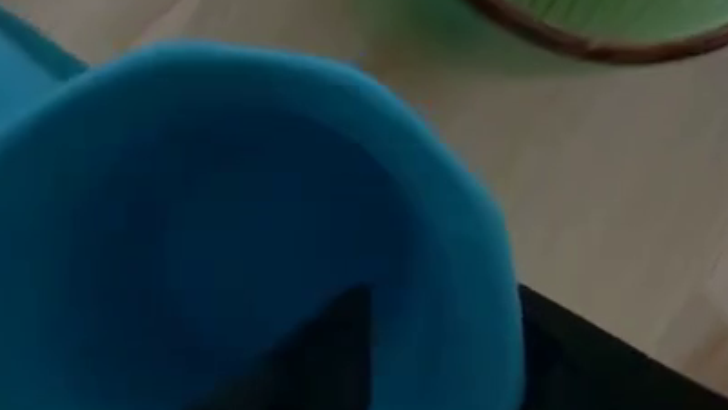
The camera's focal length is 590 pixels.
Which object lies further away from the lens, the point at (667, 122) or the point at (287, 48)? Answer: the point at (667, 122)
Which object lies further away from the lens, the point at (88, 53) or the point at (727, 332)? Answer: the point at (727, 332)
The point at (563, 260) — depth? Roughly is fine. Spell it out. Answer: thirty-six centimetres
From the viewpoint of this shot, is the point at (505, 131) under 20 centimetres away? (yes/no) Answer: no
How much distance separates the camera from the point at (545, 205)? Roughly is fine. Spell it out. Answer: thirty-five centimetres
